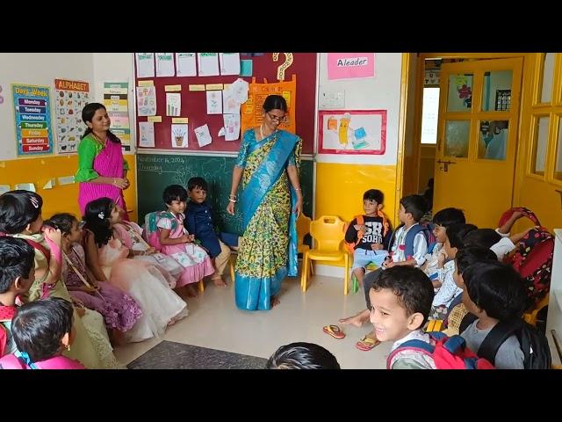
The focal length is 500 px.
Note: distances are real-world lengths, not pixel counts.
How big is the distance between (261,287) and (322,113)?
154 cm

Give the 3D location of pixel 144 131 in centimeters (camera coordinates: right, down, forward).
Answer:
(-129, -75, 473)

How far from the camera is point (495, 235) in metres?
2.67

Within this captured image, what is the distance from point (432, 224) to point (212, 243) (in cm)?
172

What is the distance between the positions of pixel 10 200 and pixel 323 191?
2.59 meters

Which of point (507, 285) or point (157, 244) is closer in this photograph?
point (507, 285)

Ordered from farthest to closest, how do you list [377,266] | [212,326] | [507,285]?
[377,266]
[212,326]
[507,285]

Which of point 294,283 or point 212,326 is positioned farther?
point 294,283

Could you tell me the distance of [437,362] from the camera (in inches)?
48.6

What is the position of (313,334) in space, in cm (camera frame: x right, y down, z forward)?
(20, 76, 306)

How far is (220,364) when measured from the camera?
8.56ft

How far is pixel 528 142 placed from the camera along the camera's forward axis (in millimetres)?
4230

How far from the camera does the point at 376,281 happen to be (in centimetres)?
151

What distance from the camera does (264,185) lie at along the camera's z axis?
11.1ft

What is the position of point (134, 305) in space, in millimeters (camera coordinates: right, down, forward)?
(-814, 526, 2787)

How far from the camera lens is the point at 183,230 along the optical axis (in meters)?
3.73

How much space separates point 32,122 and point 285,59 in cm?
208

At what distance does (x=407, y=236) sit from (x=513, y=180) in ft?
7.30

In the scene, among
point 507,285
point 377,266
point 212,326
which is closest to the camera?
point 507,285

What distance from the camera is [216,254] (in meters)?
4.01

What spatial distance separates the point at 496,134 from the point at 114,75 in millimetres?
3705

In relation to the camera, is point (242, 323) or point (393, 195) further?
point (393, 195)

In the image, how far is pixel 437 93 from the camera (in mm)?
7641
